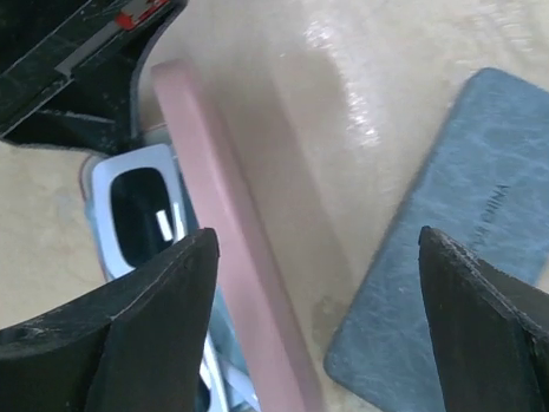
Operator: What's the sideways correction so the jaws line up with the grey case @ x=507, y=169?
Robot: right 8.5 centimeters
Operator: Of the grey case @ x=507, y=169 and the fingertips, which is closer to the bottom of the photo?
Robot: the fingertips
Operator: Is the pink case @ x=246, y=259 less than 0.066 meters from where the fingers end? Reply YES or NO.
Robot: YES
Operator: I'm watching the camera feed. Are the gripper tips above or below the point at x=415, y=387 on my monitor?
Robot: above
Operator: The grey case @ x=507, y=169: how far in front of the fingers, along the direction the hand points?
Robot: around 7.6 centimeters
